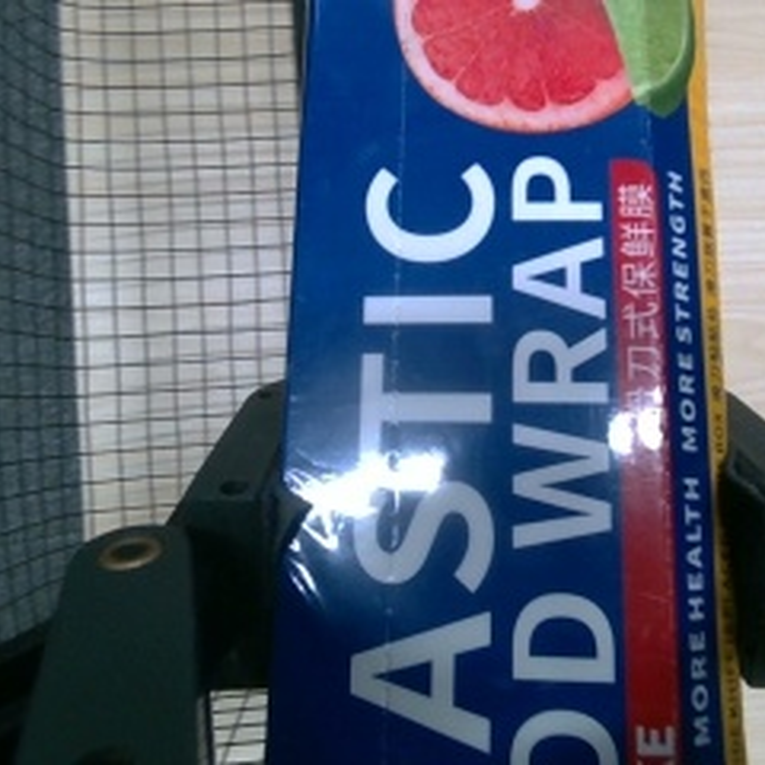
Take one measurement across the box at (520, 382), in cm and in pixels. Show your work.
Actual span ≈ 4.9 cm
Edges: (288, 382), (718, 382)
Span in pixels = 718 − 288 = 430 px
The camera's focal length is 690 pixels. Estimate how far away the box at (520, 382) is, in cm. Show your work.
Depth = focal length × actual span / span in pixels = 690 × 4.9 / 430 = 7.9 cm
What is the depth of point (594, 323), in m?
0.077
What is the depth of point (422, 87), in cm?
8.4
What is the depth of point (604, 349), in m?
0.077
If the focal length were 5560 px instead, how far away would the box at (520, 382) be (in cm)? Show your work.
Depth = focal length × actual span / span in pixels = 5560 × 4.9 / 430 = 63.4 cm
